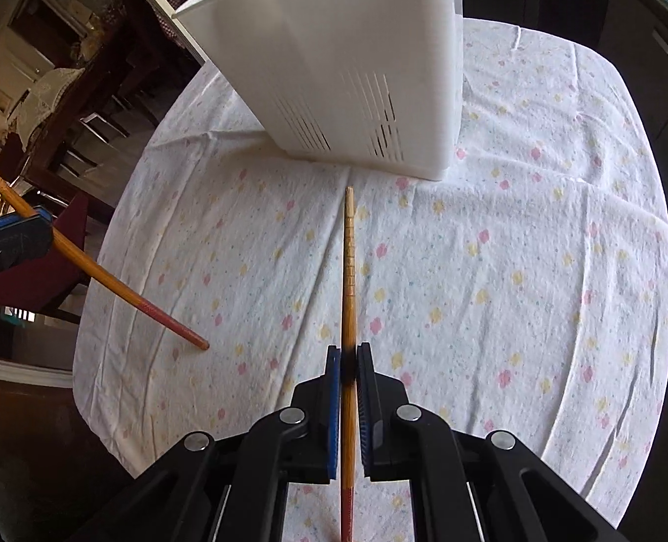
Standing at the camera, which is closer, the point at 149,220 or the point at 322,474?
the point at 322,474

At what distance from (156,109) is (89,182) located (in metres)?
0.894

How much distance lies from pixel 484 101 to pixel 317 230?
6.46 inches

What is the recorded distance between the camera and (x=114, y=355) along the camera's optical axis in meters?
0.226

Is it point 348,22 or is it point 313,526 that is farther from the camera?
point 313,526

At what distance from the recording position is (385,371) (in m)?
0.157

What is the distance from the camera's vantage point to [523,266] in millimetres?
149

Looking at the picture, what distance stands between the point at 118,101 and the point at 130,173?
117.8cm

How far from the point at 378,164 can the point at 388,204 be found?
0.031 m

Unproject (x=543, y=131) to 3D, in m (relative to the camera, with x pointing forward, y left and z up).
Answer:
(0.166, -0.151, 0.105)

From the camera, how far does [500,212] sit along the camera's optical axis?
161 mm

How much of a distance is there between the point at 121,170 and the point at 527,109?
2361 mm

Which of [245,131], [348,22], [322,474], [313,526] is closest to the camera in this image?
[322,474]

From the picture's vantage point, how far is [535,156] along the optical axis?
16.2cm

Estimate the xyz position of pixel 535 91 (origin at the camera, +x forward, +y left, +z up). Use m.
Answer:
(0.178, -0.164, 0.152)

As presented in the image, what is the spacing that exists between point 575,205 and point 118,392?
0.390m

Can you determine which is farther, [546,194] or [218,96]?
[218,96]

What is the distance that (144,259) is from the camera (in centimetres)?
24.4

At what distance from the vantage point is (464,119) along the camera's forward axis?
18.8cm

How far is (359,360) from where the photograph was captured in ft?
0.353

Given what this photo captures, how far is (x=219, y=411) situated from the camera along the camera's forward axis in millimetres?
178

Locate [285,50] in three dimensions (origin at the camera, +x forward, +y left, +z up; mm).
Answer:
(126, 26, 115)

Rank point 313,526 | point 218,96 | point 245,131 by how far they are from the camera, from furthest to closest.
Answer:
point 218,96 > point 245,131 > point 313,526
